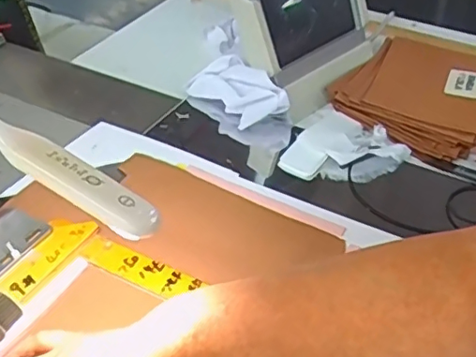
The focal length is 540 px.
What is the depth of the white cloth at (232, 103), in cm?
60.4
